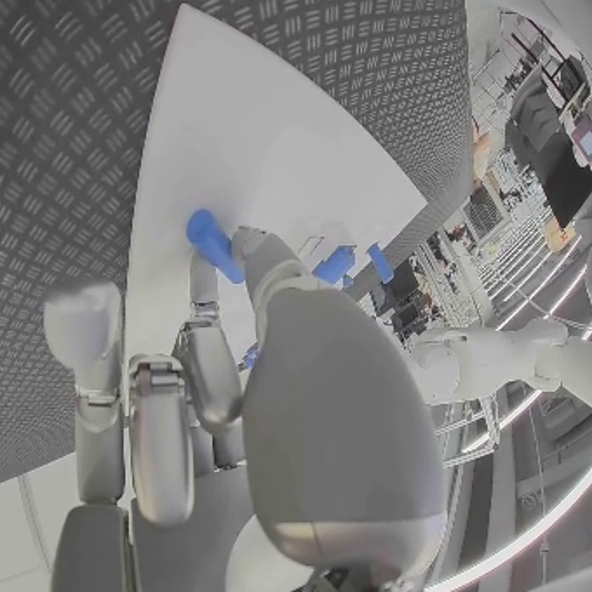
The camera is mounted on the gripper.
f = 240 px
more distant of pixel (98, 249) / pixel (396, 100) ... Pixel (396, 100)
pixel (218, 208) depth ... 114 mm
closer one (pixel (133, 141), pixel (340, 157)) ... Pixel (133, 141)
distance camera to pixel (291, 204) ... 148 mm
